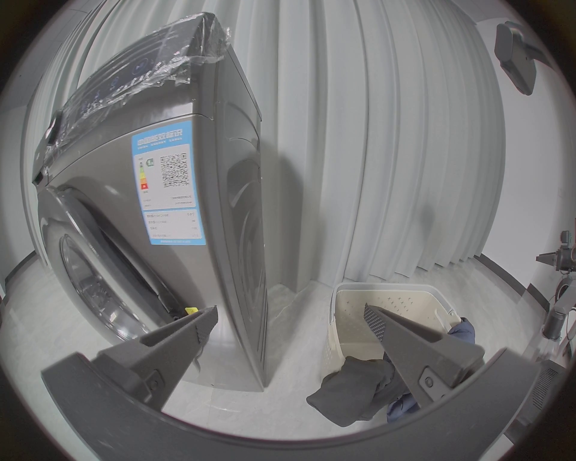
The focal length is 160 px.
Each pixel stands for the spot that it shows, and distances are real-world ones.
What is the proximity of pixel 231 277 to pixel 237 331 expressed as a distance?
0.305 feet

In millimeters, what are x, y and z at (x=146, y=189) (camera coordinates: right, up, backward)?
(-128, 37, -109)

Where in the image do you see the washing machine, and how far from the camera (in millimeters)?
[199, 179], 113 millimeters

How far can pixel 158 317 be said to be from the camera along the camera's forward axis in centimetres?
12.4

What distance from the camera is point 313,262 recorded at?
84.0cm

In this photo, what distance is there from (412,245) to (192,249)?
112.2cm

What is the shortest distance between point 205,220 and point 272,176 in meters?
0.541

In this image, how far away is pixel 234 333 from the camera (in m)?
0.196

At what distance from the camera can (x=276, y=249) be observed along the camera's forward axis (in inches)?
30.45

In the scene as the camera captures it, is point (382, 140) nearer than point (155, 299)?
No

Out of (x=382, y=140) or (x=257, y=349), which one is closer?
(x=257, y=349)

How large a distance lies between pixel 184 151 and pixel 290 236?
2.055ft

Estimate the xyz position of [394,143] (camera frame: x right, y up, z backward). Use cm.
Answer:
(46.8, 37.7, -54.5)

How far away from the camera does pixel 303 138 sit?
1.740ft

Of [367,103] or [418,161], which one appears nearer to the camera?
[367,103]

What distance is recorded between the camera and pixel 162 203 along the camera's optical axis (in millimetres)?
115

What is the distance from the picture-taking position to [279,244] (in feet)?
2.542

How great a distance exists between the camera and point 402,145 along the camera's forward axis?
2.018ft
